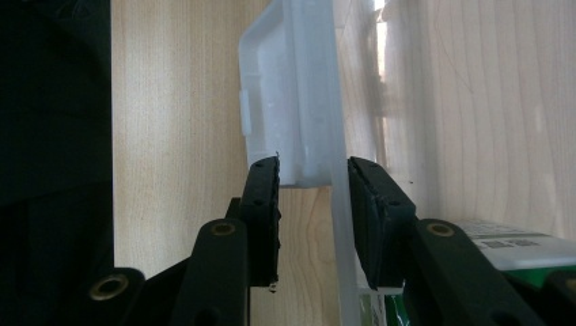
What's farther from the viewpoint: point [78, 60] or point [36, 220]?
Answer:
point [78, 60]
Tell me the distance from the viewpoint to point [166, 283].
Answer:
6.2 centimeters
Can you tell if point [444, 127] is more than 30 centimeters away from the camera? Answer yes or no.
Answer:
no
Estimate the distance from the camera to point [326, 288].
Answer:
17.1 centimeters
distance from point [135, 121] to point [166, 283]?
Answer:
15.0 centimeters
How far apart are point [78, 60] and point [218, 166] in real space, point to point?
Answer:
17.2 centimeters
